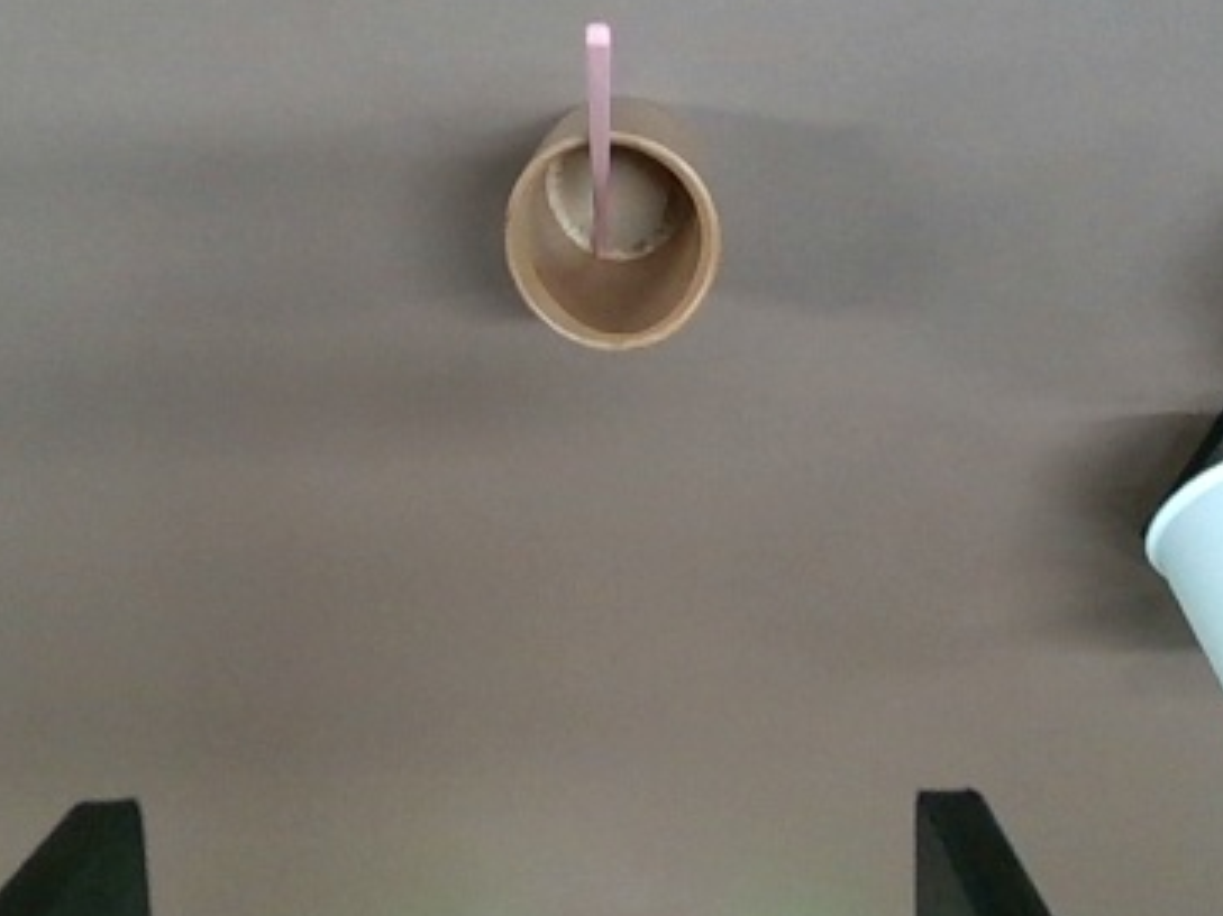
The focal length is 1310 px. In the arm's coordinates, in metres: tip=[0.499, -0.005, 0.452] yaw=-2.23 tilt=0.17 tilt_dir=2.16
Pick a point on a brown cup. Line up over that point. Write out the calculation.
Brown cup: pixel (628, 298)
Going straight down, the gripper lands at: (641, 203)
Gap right in the picture ≈ -0.004 m
Gap up in the picture ≈ -0.029 m
Picture right, in the arm's axes = (cos(yaw), sin(yaw)) = (cos(-2.23), sin(-2.23)) = (-0.612, -0.790)
Picture up, in the arm's axes = (-sin(yaw), cos(yaw)) = (0.790, -0.612)
Move = gap right × picture right + gap up × picture up = -0.004 × (-0.612, -0.790) + (-0.029) × (0.790, -0.612) = (-0.020, 0.021) m
New position = tip + move = (0.499, -0.005) + (-0.020, 0.021) = (0.479, 0.016) m
Length of the move = √((-0.020)² + 0.021²) = 0.029 m
Lined up before moving (within 0.02 m)? 0.029 ≥ 0.02, so no
